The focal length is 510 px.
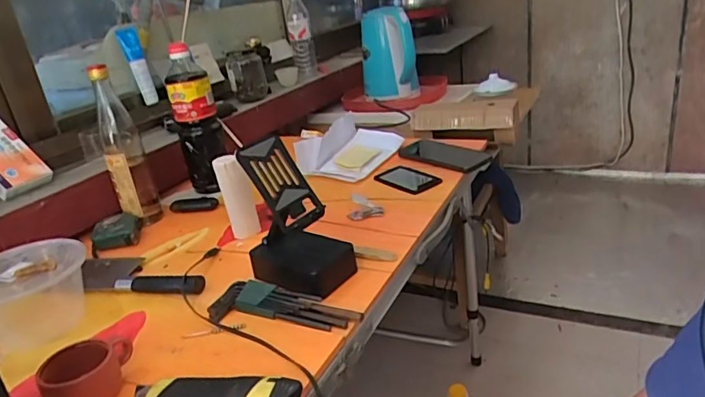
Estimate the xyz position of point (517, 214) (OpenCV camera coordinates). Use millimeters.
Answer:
(465, 44, 1447)

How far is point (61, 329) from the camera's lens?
62.0 cm

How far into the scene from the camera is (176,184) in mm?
972

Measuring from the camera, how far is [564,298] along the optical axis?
1.363m

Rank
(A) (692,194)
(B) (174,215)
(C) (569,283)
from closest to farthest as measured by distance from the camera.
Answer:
(B) (174,215) < (C) (569,283) < (A) (692,194)

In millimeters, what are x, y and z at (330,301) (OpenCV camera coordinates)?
(-24, 117, 581)

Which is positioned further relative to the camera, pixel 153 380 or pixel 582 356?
pixel 582 356

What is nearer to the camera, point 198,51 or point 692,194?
point 198,51

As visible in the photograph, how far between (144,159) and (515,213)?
0.991 metres

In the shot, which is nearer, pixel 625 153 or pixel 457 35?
pixel 457 35

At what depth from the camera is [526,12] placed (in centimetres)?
154.9

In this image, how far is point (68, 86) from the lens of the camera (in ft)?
4.195

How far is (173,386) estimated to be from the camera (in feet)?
1.562

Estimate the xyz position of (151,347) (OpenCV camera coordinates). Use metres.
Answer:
(-0.215, 0.159, 0.549)

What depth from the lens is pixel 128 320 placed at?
1.970ft

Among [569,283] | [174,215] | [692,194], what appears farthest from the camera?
[692,194]

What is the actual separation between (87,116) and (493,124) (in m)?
0.747

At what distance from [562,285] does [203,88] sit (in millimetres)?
1078

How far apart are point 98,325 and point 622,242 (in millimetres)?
1454

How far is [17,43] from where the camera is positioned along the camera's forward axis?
81.2 centimetres

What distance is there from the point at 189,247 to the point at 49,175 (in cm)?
24.9

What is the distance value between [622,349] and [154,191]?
3.359 ft

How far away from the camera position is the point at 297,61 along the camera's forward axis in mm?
1368
